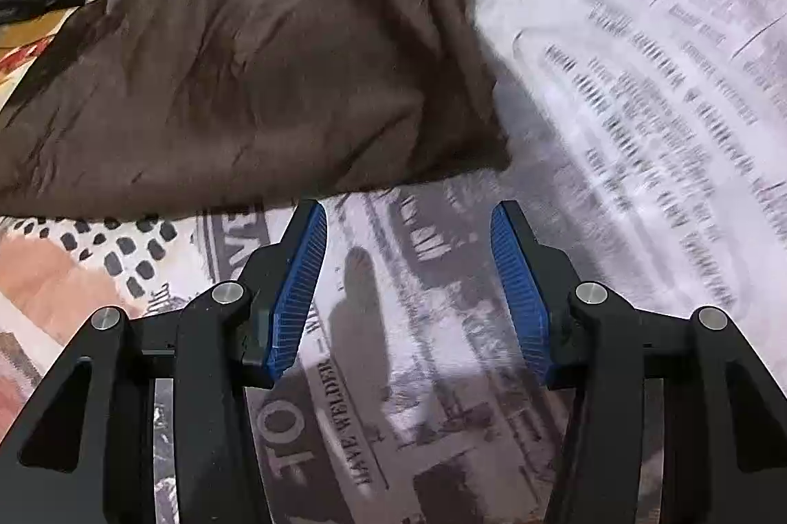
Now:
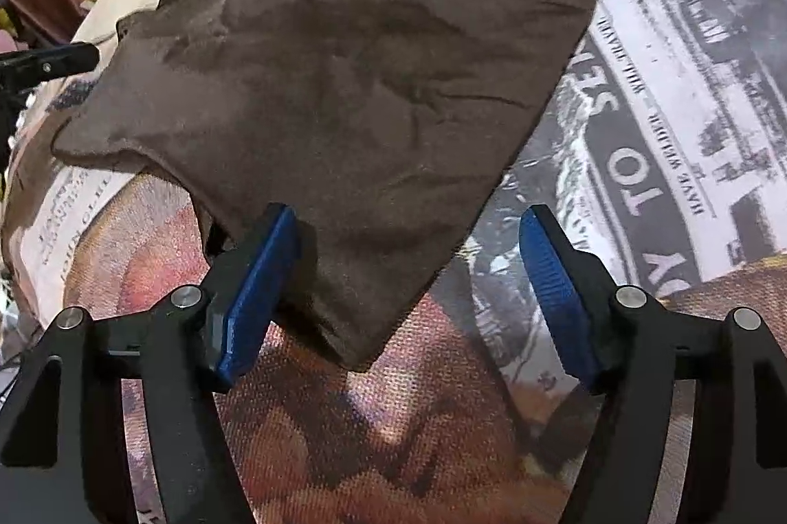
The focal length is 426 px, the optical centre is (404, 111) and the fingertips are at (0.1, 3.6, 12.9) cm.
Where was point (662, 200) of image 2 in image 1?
[316, 466]
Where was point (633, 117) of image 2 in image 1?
[300, 364]
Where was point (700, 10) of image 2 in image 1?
[414, 214]
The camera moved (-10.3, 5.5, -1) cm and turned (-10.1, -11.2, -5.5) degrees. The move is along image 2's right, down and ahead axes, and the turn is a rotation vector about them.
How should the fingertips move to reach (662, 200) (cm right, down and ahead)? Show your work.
In image 1: (316, 466)
Lens distortion: too large to triangulate
Depth by eye: about 12.4 cm
Right of the camera: about 8.9 cm
Down from the camera: about 3.1 cm
Offset = (right, down, depth) - fingertips = (8.9, 3.1, 12.4) - (0.1, 3.6, 12.9) = (8.8, -0.5, -0.5) cm
Between the fingers? no
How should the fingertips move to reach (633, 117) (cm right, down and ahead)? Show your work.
In image 1: (300, 364)
Lens distortion: too large to triangulate
Depth by eye: about 14.5 cm
Right of the camera: about 8.7 cm
Down from the camera: about 0.2 cm
Offset = (right, down, depth) - fingertips = (8.7, 0.2, 14.5) - (0.1, 3.6, 12.9) = (8.6, -3.4, 1.6) cm
Between the fingers? no
